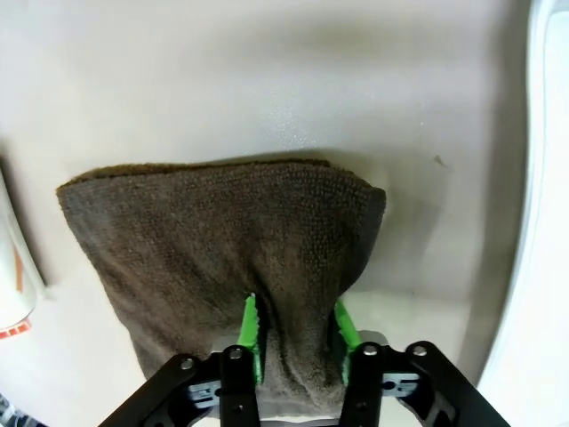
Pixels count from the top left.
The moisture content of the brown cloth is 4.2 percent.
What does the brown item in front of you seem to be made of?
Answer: Soft terry or microfibre fabric
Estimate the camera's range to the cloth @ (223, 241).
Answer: Approx. 5.4 inches.
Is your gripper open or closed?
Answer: My gripper is partly open, with fabric bunched between its fingers.
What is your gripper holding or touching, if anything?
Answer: My gripper is holding a brown cloth.
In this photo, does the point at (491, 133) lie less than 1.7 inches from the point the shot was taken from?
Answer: No.
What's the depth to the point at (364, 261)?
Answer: Approx. 5.0 inches.
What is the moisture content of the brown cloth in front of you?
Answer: The brown cloth's moisture content is 4.2 percent.
